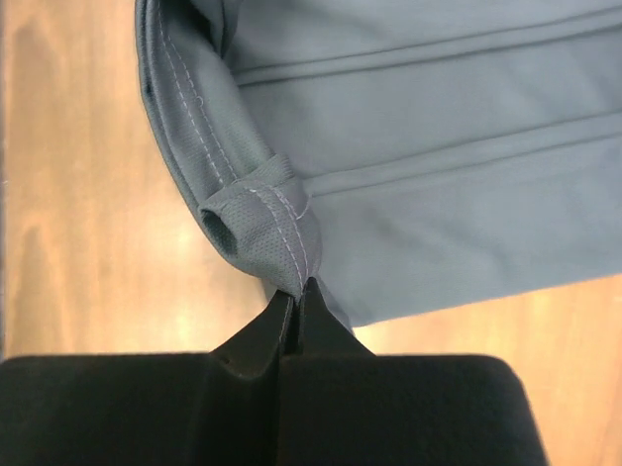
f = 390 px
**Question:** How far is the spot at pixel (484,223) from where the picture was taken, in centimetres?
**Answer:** 22.9 cm

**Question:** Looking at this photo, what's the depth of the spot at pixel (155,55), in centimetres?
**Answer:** 14.5 cm

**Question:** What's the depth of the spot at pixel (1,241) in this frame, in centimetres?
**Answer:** 21.8 cm

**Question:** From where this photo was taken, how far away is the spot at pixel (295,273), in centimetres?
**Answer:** 12.6 cm

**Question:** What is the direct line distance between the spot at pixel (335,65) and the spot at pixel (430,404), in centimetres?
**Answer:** 21.0 cm

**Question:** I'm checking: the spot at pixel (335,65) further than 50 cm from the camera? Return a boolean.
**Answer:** false

